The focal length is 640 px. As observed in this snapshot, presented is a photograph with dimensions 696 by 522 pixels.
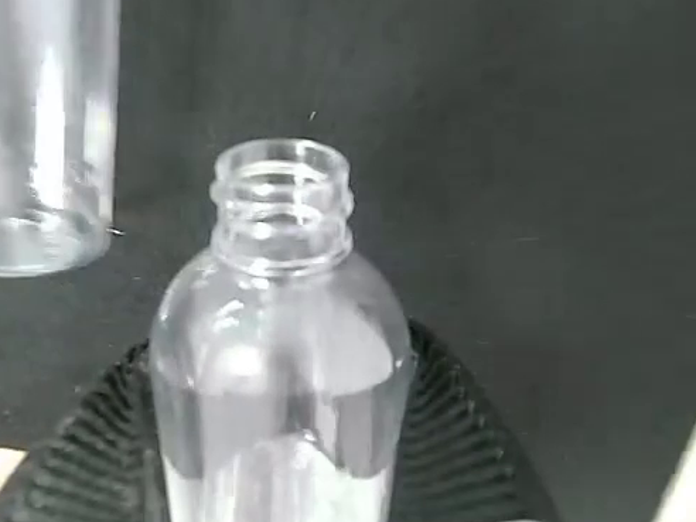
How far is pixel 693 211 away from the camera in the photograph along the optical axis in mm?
171

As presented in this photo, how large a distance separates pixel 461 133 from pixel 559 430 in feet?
0.330

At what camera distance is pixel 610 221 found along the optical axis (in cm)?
17.2

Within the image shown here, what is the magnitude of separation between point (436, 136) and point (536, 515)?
3.84 inches

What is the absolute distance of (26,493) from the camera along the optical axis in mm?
85

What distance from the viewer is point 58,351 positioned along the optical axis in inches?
7.20

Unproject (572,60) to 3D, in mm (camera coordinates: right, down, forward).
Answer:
(52, -47, 154)

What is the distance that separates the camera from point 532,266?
177 millimetres

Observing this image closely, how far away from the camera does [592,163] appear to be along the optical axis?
0.165m

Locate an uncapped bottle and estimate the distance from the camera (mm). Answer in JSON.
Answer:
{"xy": [280, 396], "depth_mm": 104}

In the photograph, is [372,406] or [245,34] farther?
[245,34]

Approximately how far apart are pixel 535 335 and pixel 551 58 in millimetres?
76

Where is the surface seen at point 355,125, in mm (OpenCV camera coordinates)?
(2, -33, 158)

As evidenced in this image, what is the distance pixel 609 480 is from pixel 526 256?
3.45 inches

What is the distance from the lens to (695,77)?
0.156 meters

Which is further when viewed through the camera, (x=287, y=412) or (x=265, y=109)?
(x=265, y=109)

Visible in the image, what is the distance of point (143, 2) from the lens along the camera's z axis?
0.144 m

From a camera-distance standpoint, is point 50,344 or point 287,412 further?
point 50,344
